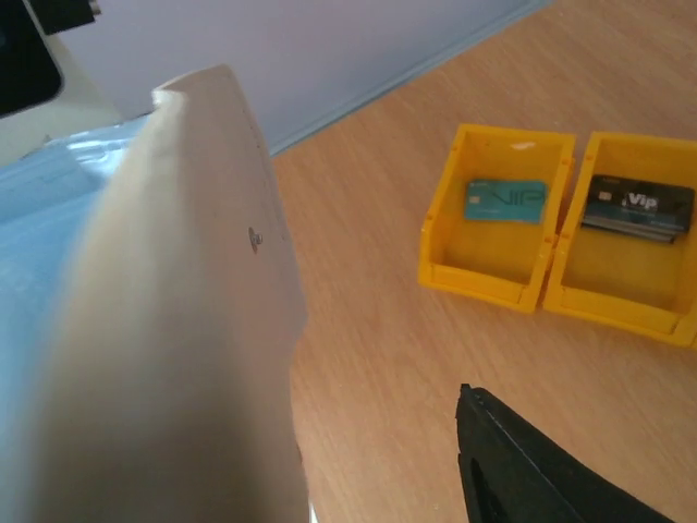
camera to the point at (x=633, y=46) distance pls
21.4 inches
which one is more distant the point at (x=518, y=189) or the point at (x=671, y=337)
The point at (x=518, y=189)
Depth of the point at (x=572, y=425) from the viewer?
15.3 inches
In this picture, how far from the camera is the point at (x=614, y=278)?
17.0 inches
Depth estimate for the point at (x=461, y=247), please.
19.5 inches
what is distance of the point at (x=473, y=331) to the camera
17.8 inches
